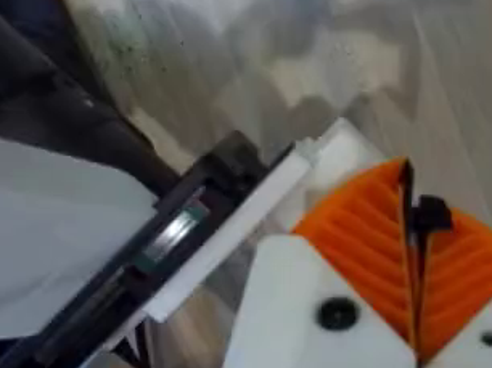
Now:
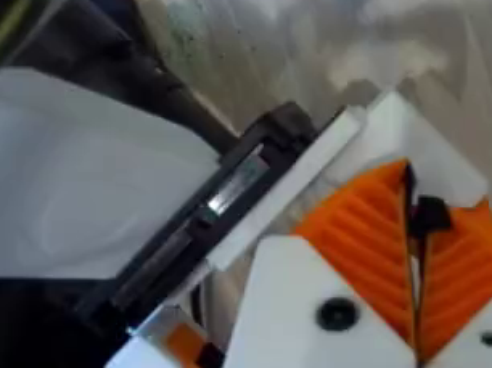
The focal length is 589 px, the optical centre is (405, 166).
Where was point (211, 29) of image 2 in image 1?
[152, 40]
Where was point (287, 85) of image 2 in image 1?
[235, 100]
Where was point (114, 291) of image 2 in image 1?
[39, 346]
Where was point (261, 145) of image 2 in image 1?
[202, 188]
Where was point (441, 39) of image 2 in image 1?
[395, 52]
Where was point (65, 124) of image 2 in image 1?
out of view
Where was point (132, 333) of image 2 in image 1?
out of view
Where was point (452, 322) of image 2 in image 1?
on the gripper
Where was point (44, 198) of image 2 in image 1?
out of view
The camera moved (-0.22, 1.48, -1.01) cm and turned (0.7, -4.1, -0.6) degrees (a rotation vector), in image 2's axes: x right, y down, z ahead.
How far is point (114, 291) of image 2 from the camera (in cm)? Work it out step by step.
In image 1: (39, 346)
Lens distortion: small
Corrected for the turn = (39, 346) rotated by (-0.7, 4.1, 0.6) degrees = (92, 343)
Shift in y = 343 - 291 = 52 px
Pixels from centre = 343 - 166 = 177 px
Depth = (focal length × move down - pixels from centre × move ahead) / shift = (589 × 1.48 - 177 × (-1.01)) / 52 = (871.72 - (-178.77)) / 52 = 1050.49 / 52 = 20.2 cm
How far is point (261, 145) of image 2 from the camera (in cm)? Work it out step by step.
In image 1: (202, 188)
Lens distortion: small
Corrected for the turn = (202, 188) rotated by (-0.7, 4.1, 0.6) degrees = (248, 193)
Shift in y = 193 - 145 = 48 px
Pixels from centre = 193 - 166 = 27 px
Depth = (focal length × move down - pixels from centre × move ahead) / shift = (589 × 1.48 - 27 × (-1.01)) / 48 = (871.72 - (-27.27)) / 48 = 898.99 / 48 = 18.7 cm
